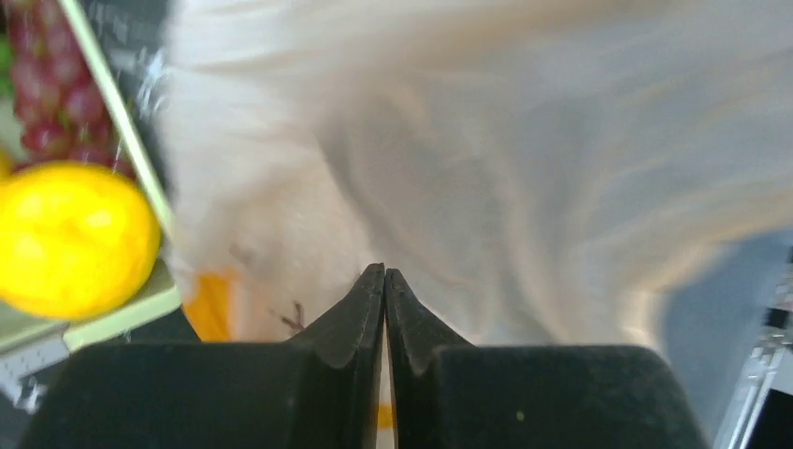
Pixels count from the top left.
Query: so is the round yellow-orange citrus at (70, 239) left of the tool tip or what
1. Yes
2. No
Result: 1
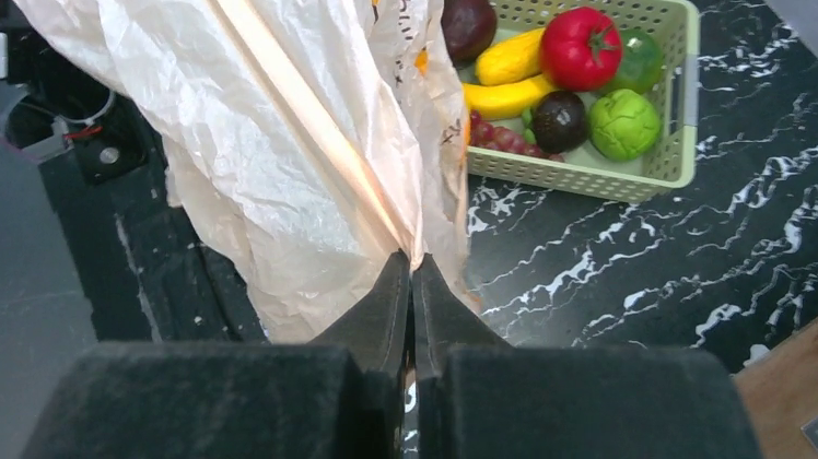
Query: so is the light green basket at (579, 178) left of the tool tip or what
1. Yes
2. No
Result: 2
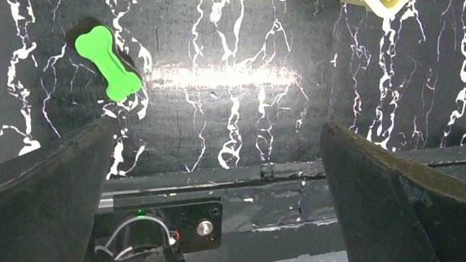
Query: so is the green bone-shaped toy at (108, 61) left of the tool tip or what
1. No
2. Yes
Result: 2
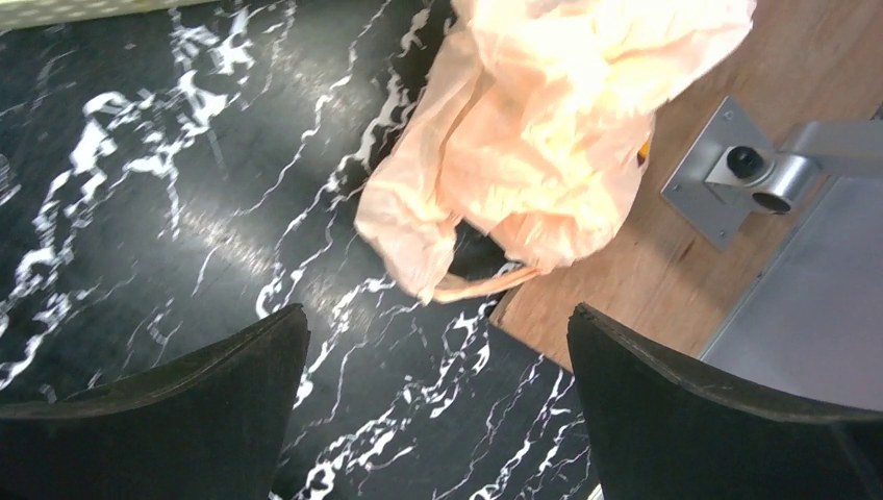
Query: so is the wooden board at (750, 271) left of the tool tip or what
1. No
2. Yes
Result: 1
